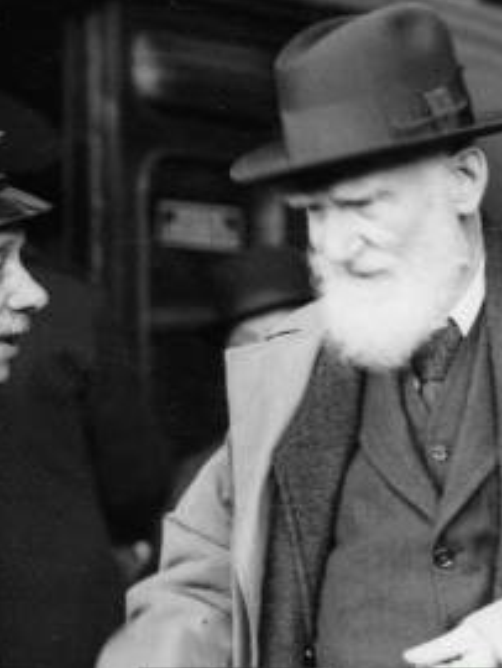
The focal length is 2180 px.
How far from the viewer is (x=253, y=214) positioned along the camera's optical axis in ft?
13.8

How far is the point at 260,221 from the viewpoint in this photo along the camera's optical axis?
4.18 metres

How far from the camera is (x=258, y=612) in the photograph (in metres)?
2.84

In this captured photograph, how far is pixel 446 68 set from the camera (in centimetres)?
289

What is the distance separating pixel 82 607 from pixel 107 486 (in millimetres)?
252

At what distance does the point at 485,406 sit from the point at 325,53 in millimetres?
506

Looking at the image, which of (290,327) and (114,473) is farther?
(114,473)

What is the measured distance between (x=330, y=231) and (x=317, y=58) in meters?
0.23

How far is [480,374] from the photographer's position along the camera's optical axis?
2.80 m

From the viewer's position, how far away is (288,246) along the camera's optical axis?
408cm

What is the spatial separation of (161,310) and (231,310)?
0.53ft

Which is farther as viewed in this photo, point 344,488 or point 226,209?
point 226,209

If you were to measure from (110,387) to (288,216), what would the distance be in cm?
56

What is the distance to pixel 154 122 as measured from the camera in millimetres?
4192

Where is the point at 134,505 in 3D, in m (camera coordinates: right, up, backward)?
(-0.21, -0.31, -3.88)

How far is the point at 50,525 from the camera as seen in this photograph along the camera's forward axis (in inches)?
144

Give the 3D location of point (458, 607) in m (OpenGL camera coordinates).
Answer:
(0.26, -0.34, -2.71)

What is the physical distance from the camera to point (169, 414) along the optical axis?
4.14 metres

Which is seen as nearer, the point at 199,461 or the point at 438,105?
the point at 438,105

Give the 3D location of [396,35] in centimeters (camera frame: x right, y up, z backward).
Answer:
(19, 38, -286)

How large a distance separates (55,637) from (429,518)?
3.67 ft
